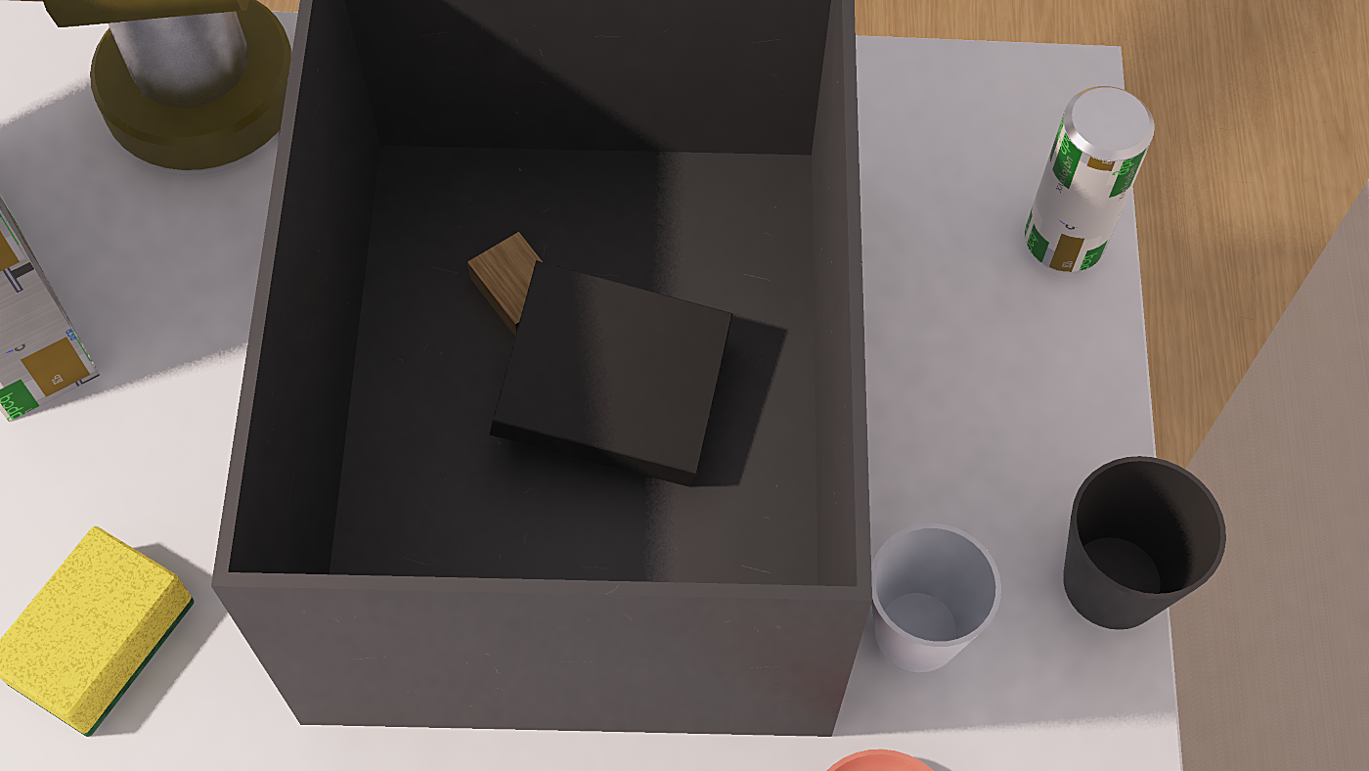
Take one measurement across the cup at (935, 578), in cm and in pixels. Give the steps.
Physical span ≈ 7.9 cm
Edge pixels: (934, 523), (938, 667)
Apparent span = √((938 − 934)² + (667 − 523)²) = 144 px
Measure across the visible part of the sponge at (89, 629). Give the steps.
Physical span ≈ 9.8 cm
Edge pixels: (34, 702), (147, 556)
Apparent span = √((147 − 34)² + (702 − 556)²) = 185 px
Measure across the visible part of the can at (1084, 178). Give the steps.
Physical span ≈ 5.1 cm
Edge pixels: (1046, 164), (1128, 194)
Apparent span = √((1128 − 1046)² + (194 − 164)²) = 87 px
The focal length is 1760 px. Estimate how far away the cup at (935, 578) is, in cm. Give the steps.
Depth = focal length × physical span / apparent span = 1760 × 7.9 / 144 = 96.6 cm
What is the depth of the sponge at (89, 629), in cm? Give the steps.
Depth = focal length × physical span / apparent span = 1760 × 9.8 / 185 = 93.2 cm
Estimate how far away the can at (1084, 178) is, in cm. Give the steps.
Depth = focal length × physical span / apparent span = 1760 × 5.1 / 87 = 103.2 cm
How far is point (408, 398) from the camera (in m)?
1.087
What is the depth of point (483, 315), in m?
1.114
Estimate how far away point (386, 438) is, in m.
1.074
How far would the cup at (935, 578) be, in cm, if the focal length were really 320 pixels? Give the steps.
Depth = focal length × physical span / apparent span = 320 × 7.9 / 144 = 17.6 cm
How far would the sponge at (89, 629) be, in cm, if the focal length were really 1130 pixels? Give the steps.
Depth = focal length × physical span / apparent span = 1130 × 9.8 / 185 = 59.9 cm
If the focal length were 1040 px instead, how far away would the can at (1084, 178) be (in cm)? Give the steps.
Depth = focal length × physical span / apparent span = 1040 × 5.1 / 87 = 61.0 cm
